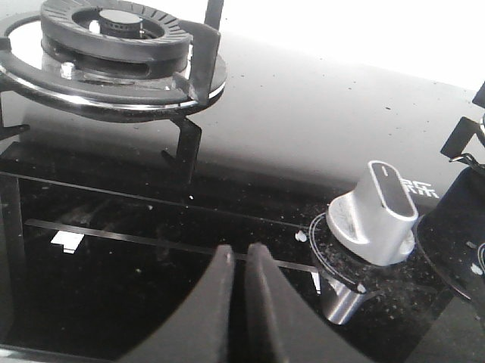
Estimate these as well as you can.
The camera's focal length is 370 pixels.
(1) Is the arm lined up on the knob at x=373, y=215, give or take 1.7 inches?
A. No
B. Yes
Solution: A
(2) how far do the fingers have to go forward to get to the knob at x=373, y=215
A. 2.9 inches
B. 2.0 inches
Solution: B
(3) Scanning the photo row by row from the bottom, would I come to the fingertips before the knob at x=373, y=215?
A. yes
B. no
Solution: A
